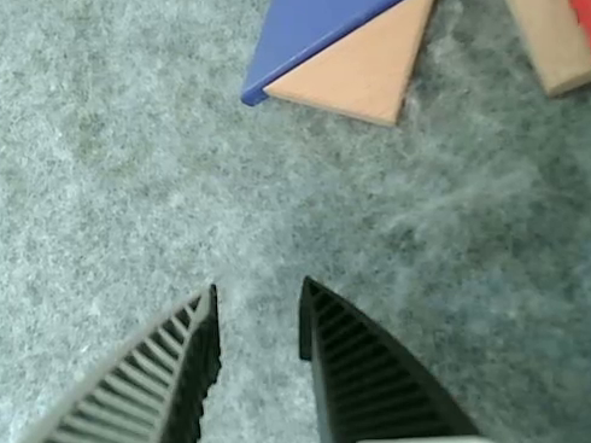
pixel x=89, y=361 depth from viewpoint:
6.7 inches.
pixel x=449, y=169 distance from lens:
5.2 inches.
camera depth of pixel x=553, y=71:
4.6 inches.
lens-to-pixel x=180, y=289 distance:
6.2 inches.
camera depth of pixel x=165, y=233:
6.3 inches.
pixel x=454, y=431 camera depth:
3.3 inches.
